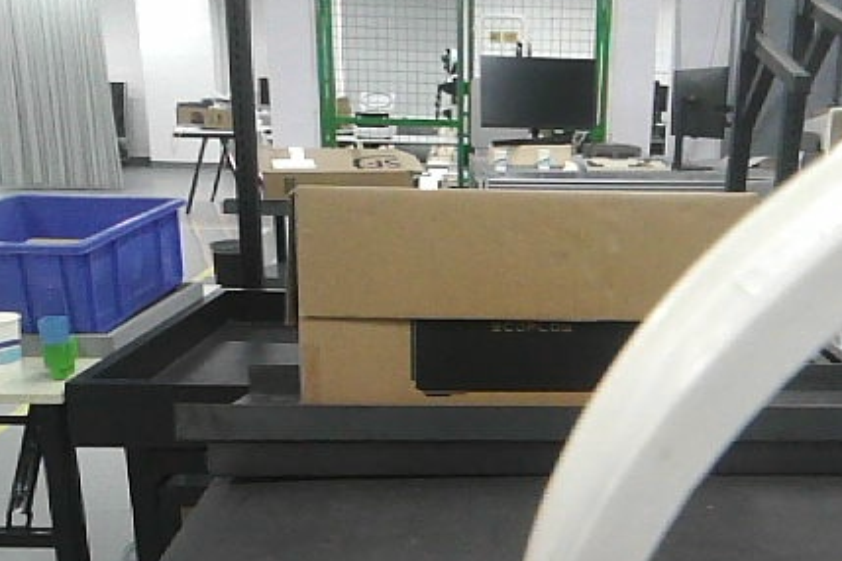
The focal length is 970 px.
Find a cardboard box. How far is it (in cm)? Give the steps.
Location: (464, 297)
Opposite edges: (522, 403), (526, 193)
Size in the image = √((526 − 522)² + (403 − 193)²) = 210 px
Physical size ≈ 21.2 cm
Distance = focal length × physical size ÷ size in the image = 970 × 21.2 ÷ 210 = 97.9 cm
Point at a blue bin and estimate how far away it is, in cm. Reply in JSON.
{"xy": [93, 259], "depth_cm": 147.3}
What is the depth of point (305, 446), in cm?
96.6
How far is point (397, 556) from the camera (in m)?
0.838
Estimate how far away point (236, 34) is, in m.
1.772
